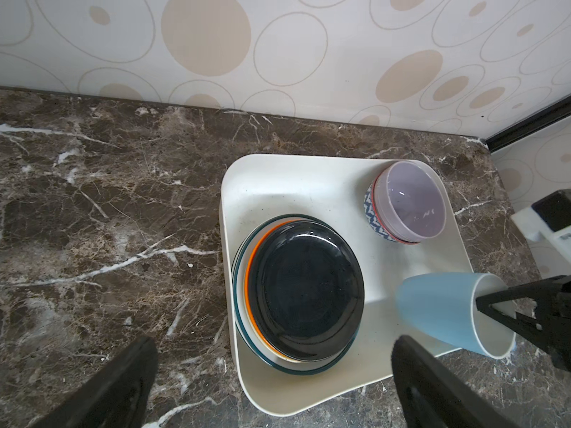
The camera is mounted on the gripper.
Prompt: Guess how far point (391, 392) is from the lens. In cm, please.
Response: about 35.2cm

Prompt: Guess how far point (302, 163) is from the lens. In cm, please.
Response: about 32.4cm

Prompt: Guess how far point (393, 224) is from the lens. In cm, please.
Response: about 34.4cm

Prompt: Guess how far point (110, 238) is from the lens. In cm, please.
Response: about 27.0cm

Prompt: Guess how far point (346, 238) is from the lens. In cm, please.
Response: about 39.4cm

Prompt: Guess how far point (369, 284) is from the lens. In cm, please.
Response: about 38.6cm

